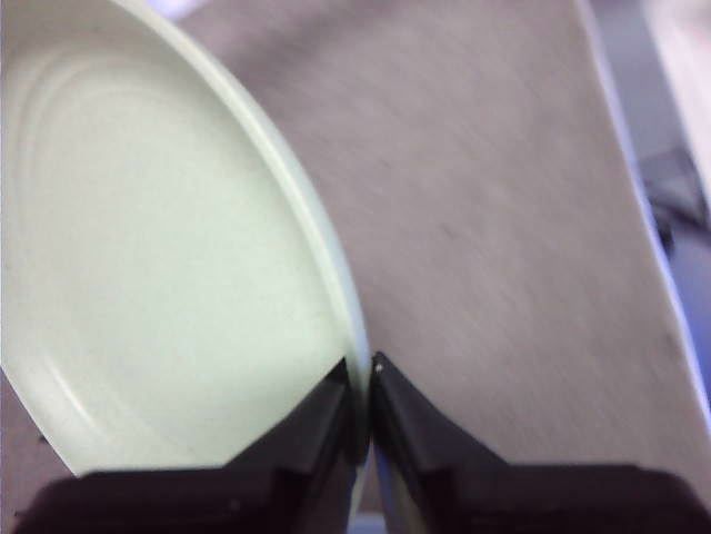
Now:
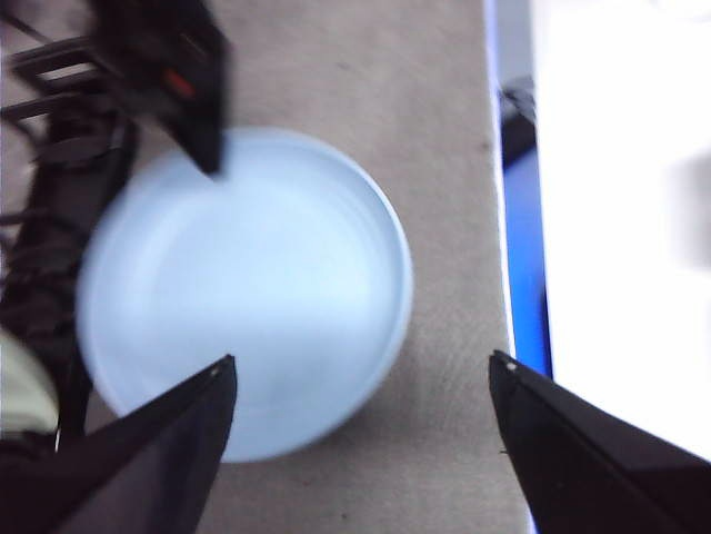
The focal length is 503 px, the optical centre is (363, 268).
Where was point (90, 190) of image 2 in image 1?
hidden
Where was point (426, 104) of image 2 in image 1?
[567, 279]
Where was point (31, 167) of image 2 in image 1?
hidden
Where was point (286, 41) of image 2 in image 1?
[378, 208]
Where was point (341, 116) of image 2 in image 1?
[454, 296]
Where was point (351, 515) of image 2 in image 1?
out of view
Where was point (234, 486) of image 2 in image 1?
out of view
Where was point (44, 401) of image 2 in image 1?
out of view
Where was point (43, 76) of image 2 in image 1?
hidden
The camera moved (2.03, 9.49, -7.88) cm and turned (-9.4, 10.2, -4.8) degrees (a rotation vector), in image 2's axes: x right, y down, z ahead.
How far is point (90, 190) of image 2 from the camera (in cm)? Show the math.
In image 1: hidden, so can't triangulate
Estimated depth ≈ 50.2 cm
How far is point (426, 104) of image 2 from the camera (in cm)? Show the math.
In image 1: (567, 279)
Lens distortion: small
With the camera's turn undone = (567, 279) rotated by (9.4, -10.2, 4.8) degrees = (472, 210)
Disparity in y = 210 - 104 = 106 px
Pixels from centre = 210 - 268 = -58 px
Depth = (focal length · move down - pixels from centre · move ahead) / disparity = (503 · 9.49 - (-58) · (-7.88)) / 106 = (4773.47 - 457.04) / 106 = 4316.43 / 106 = 40.7 cm
